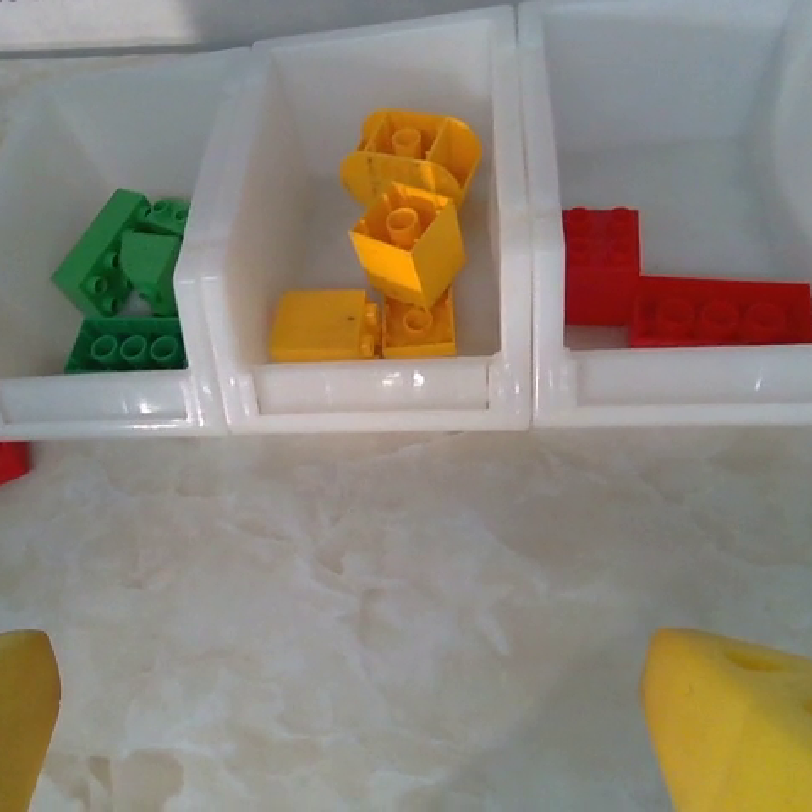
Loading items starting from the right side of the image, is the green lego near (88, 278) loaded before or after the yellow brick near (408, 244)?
After
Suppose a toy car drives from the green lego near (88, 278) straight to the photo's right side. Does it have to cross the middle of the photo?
Yes
